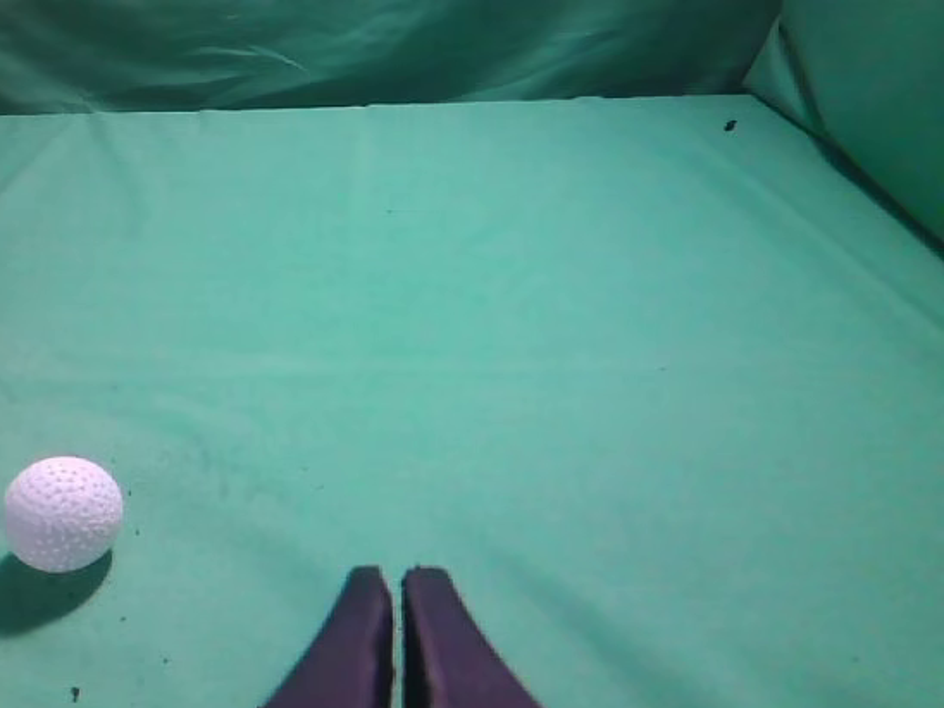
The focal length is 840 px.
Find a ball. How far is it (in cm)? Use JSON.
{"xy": [66, 507], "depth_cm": 26.5}
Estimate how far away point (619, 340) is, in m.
0.35
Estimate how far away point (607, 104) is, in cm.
52.0
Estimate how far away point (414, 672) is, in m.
0.09
